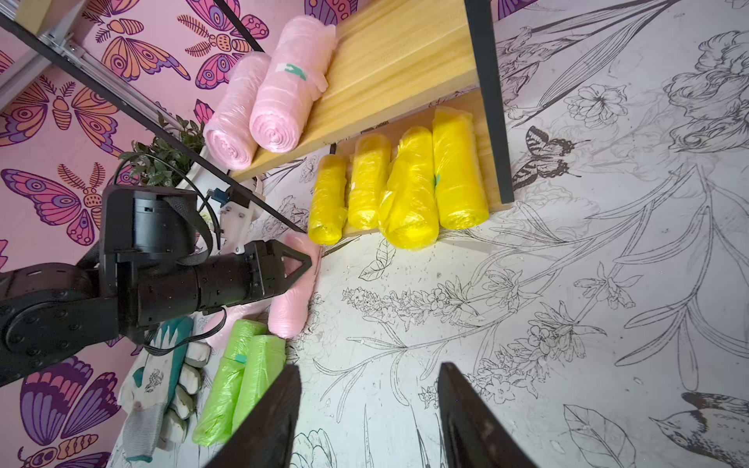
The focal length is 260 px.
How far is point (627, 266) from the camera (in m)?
0.229
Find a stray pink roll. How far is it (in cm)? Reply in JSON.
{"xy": [290, 306], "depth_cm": 36.3}
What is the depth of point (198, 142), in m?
0.511
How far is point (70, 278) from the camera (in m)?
0.211
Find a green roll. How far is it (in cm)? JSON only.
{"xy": [266, 355], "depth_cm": 33.9}
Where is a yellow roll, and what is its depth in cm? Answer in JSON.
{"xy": [458, 189], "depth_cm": 28.7}
